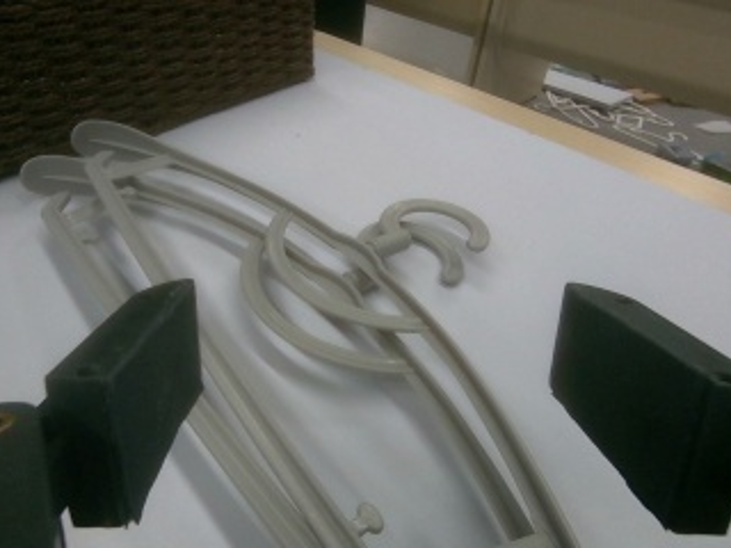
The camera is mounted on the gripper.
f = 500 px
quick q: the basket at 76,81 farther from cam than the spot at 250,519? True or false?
true
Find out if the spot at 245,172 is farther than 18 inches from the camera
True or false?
false
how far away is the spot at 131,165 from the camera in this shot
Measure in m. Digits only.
0.320
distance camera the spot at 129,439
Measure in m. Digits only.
0.067
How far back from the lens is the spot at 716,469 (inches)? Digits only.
2.9
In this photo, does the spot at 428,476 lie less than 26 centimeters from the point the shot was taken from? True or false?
true
